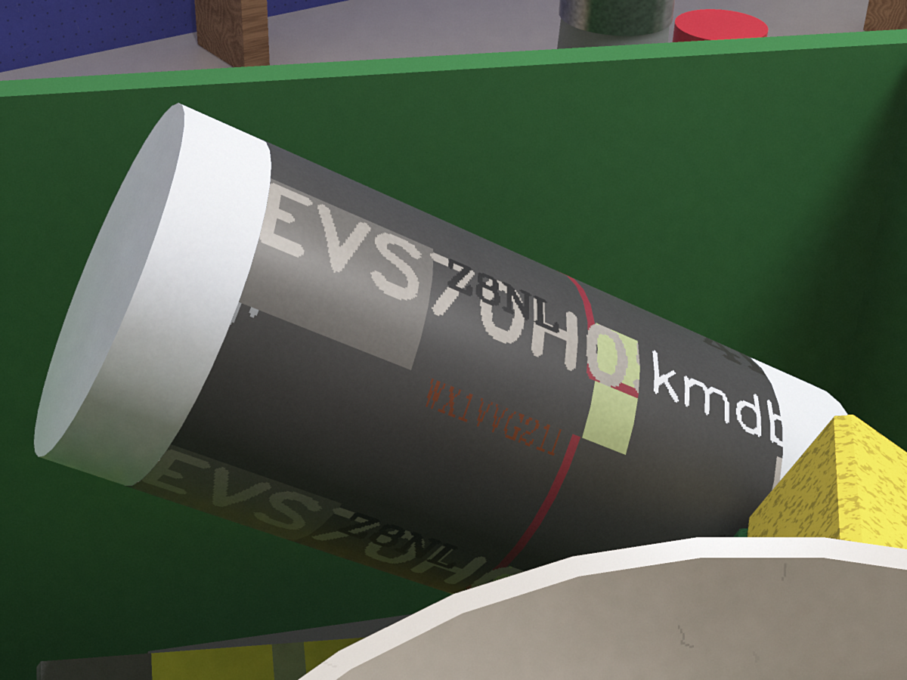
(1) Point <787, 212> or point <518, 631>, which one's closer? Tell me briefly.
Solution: Looks like point <518, 631>.
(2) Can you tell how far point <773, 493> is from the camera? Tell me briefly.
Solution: I'd estimate 23.8 cm.
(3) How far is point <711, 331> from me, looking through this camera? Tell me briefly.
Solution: Roughly 37.7 cm from the viewpoint.
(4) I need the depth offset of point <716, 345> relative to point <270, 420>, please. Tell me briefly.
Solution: 5.0 cm farther.
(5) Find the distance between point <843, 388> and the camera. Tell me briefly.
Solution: Looks like 39.8 cm.
